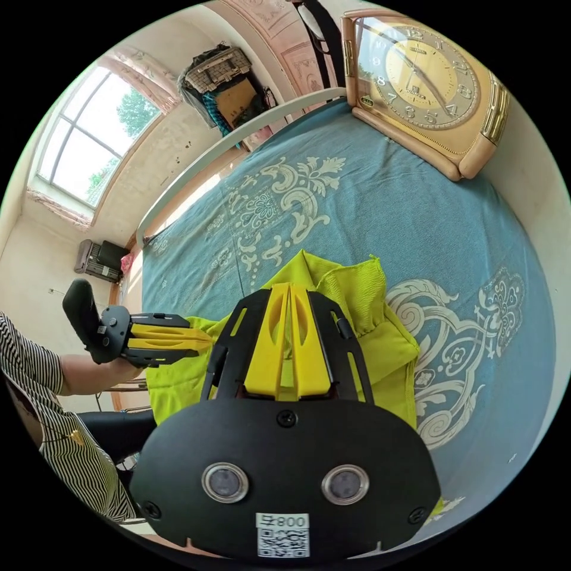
Input: Estimate the distance from the camera to pixel 358,327.
Output: 15.5 cm
Input: Estimate the distance from the camera to pixel 394,316.
Output: 15.7 cm
Input: Estimate the distance from the camera to pixel 171,370.
Output: 27.7 cm
